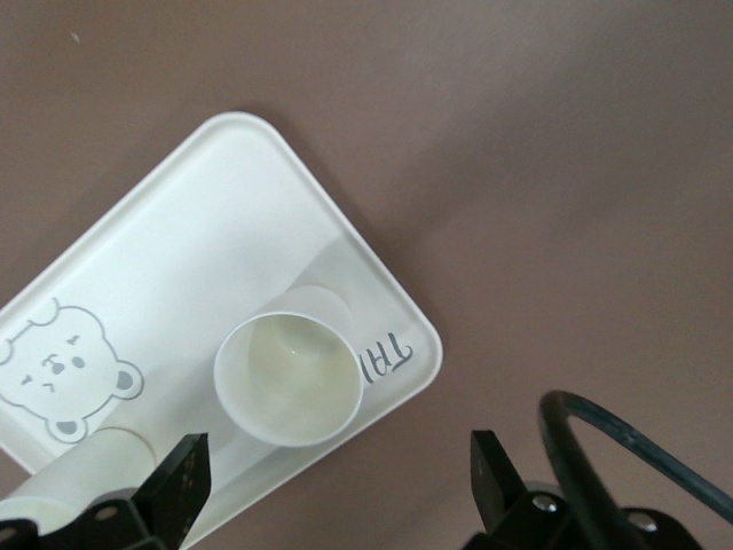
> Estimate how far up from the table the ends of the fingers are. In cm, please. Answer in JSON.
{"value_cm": 14.4}
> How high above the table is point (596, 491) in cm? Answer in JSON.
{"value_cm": 20.7}
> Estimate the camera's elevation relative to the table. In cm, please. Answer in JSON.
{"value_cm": 28.7}
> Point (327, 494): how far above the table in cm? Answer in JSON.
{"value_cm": 0.0}
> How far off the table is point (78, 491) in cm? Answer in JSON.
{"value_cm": 8.5}
